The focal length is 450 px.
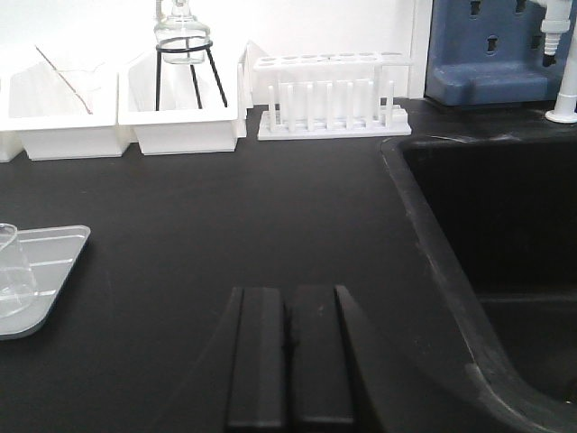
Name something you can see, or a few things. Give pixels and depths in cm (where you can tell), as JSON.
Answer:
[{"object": "clear beaker", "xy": [13, 280]}, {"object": "sunken sink", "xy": [505, 262], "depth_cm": 67.6}, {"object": "tray", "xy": [45, 270], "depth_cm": 39.5}]

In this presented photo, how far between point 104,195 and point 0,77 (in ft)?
0.802

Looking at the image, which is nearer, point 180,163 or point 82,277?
point 82,277

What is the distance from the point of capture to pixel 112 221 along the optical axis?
0.477 m

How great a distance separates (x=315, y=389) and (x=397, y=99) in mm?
754

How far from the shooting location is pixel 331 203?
19.06 inches

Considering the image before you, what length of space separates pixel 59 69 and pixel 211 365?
748mm

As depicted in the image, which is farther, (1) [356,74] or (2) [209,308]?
(1) [356,74]

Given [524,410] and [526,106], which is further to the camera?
[526,106]

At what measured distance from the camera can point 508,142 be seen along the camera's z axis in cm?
60.1

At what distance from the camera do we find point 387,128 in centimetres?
64.5

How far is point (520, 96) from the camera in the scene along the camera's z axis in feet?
2.215

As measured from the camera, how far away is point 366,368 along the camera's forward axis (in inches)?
3.17

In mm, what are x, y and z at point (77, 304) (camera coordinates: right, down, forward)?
(-170, 83, 364)

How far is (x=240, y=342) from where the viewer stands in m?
0.090

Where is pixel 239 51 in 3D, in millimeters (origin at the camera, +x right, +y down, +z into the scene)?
(-72, -224, 664)

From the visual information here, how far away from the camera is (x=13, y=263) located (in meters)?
0.390

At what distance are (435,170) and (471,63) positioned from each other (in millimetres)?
240
